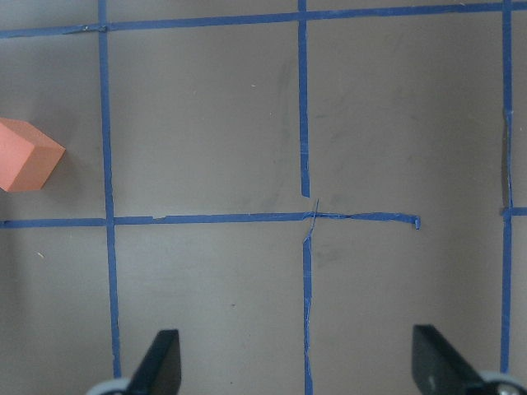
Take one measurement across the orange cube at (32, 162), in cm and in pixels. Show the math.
Actual size ≈ 7.7 cm
Endpoints: (32, 126), (32, 189)
Apparent size = 189 − 126 = 63 px
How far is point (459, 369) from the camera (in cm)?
11.2
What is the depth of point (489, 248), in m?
0.455
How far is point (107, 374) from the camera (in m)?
0.495
